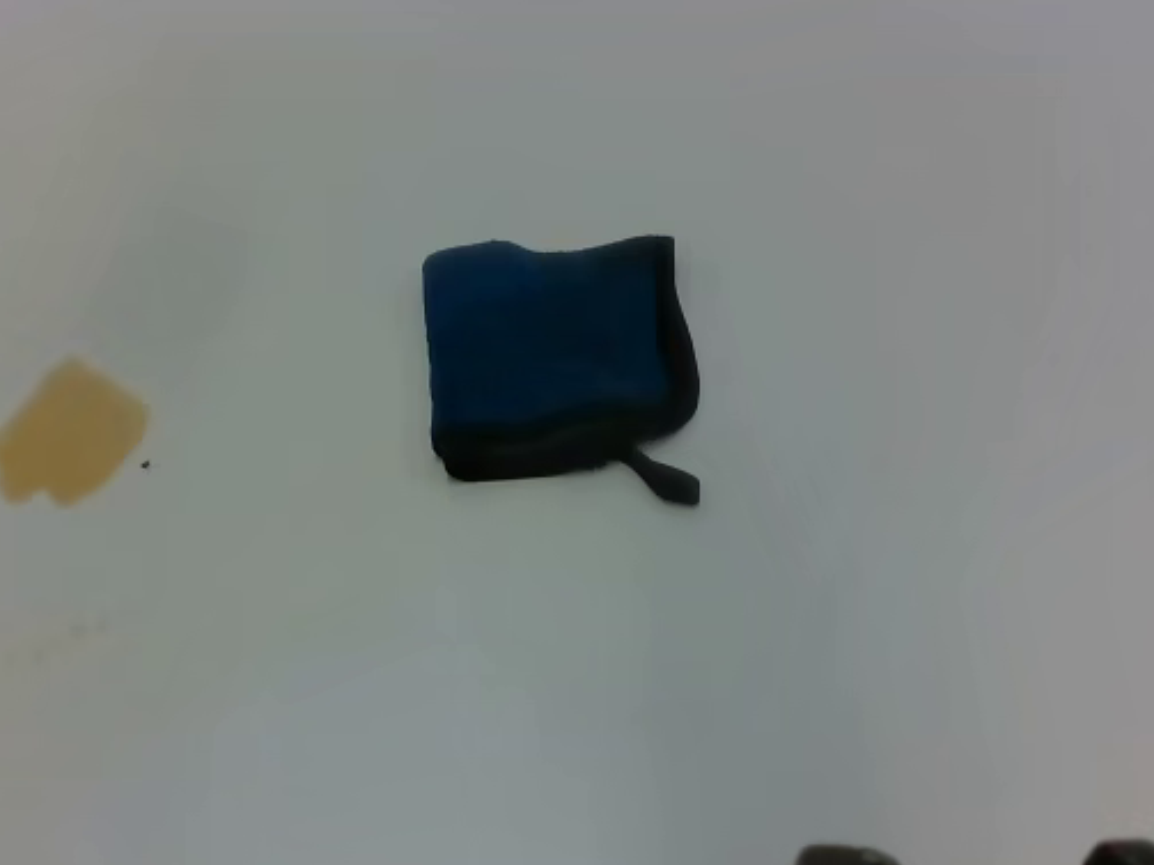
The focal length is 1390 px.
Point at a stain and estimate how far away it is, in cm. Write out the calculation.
Position in the image: (81, 423)
Opposite edges: (16, 501), (114, 383)
Apparent size = sqrt((114 - 16)^2 + (501 - 383)^2) = 153 px
Real size: about 6.9 cm
Depth = focal length * real size / apparent size = 1390 * 6.9 / 153 = 62.7 cm
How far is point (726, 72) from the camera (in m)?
0.672
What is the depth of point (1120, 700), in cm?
48.6
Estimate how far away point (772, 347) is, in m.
0.584
